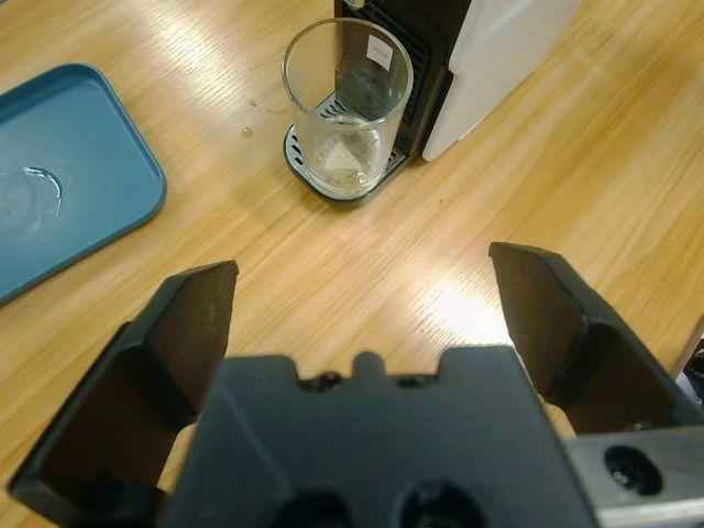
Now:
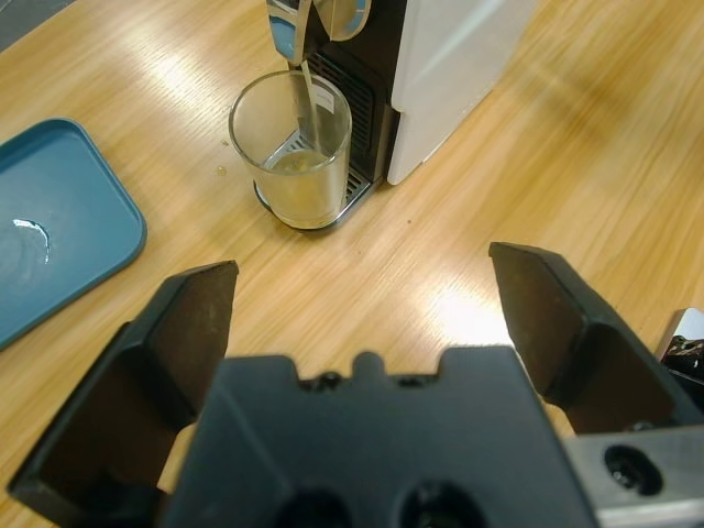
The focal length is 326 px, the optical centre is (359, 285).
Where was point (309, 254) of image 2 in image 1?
[335, 227]
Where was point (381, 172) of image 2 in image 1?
[418, 144]
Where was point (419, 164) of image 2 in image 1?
[455, 141]
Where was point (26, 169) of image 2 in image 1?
[41, 115]
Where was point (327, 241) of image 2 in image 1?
[354, 215]
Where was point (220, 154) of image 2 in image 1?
[247, 115]
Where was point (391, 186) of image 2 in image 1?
[424, 162]
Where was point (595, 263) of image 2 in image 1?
[628, 259]
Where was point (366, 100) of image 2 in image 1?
[420, 60]
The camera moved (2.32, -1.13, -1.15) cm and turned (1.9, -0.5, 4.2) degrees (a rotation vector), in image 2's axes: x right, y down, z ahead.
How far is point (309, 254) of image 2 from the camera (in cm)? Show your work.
In image 1: (335, 227)
Lens distortion: small
With the camera's turn undone = (335, 227) rotated by (-1.9, 0.5, -4.2) degrees = (334, 240)
Parallax in x = 334 − 309 = 25 px
Pixels from centre = 334 − 359 = -25 px
Depth = (focal length × move right − pixels from centre × move ahead) / parallax = (326 × 2.32 − (-25) × (-1.15)) / 25 = (756.32 − 28.75) / 25 = 727.57 / 25 = 29.1 cm
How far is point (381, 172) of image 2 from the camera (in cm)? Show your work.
In image 1: (418, 144)
Lens distortion: small
With the camera's turn undone = (418, 144) rotated by (-1.9, 0.5, -4.2) degrees = (410, 152)
Parallax in x = 410 − 381 = 29 px
Pixels from centre = 410 − 359 = 51 px
Depth = (focal length × move right − pixels from centre × move ahead) / parallax = (326 × 2.32 − 51 × (-1.15)) / 29 = (756.32 − (-58.65)) / 29 = 814.97 / 29 = 28.1 cm
